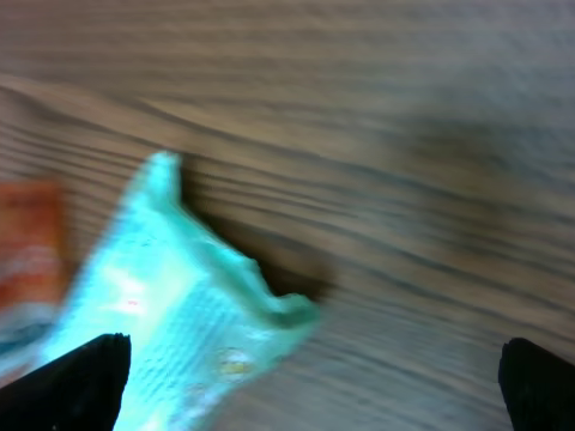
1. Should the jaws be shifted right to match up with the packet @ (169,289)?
Nope
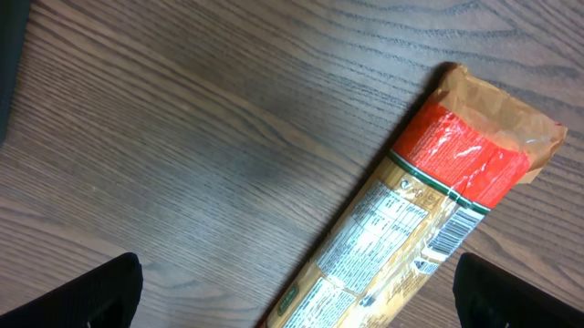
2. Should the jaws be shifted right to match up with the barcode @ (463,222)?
Yep
